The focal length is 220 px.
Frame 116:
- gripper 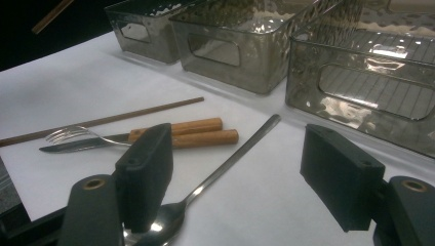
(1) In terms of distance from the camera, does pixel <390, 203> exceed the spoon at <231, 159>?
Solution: nope
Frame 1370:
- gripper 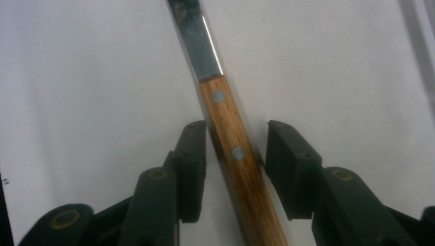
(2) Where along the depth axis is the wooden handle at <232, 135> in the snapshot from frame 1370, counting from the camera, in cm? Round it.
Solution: 10 cm
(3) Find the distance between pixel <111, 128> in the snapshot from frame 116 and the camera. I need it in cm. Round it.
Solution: 26 cm
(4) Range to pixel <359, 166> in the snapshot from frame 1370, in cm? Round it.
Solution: 11 cm
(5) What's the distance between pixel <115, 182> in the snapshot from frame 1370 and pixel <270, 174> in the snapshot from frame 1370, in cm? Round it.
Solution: 7 cm
